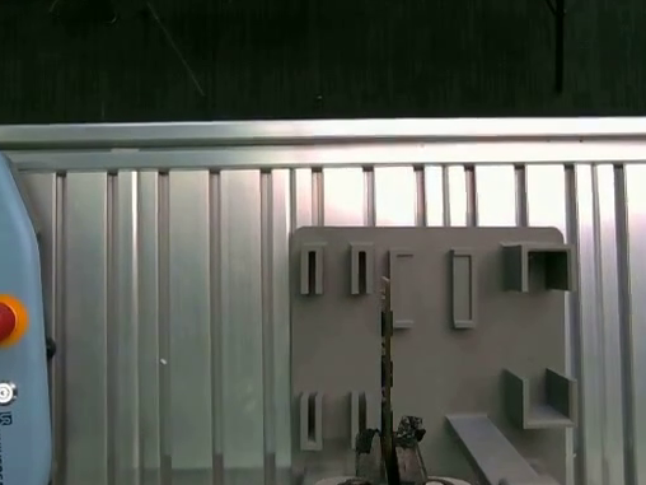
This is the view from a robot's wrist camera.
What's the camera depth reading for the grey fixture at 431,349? 37.6 centimeters
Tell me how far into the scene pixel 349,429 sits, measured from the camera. 37.2 centimeters
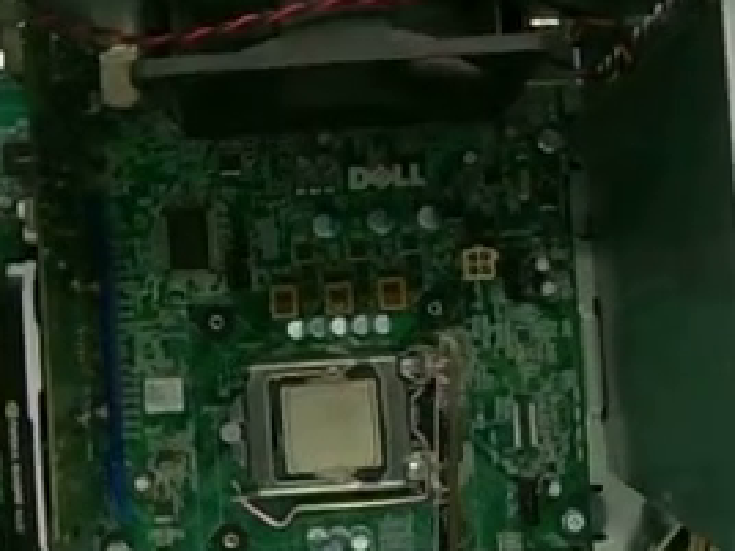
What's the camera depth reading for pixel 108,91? 35.1 centimeters
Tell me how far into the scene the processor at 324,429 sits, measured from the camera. 36.9 centimeters
